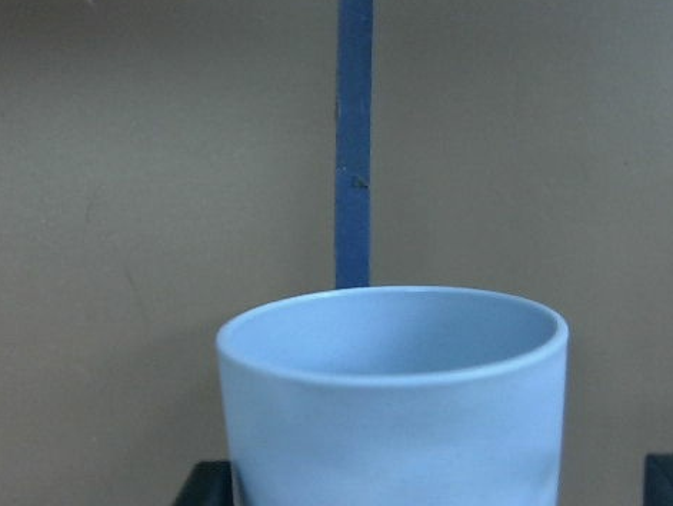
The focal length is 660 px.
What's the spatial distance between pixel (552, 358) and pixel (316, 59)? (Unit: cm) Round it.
11
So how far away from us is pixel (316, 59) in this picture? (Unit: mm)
191
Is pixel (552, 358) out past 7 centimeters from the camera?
Yes.
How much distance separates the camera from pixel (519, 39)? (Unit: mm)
191
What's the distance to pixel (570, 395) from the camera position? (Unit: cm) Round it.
20
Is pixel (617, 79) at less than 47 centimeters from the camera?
Yes.
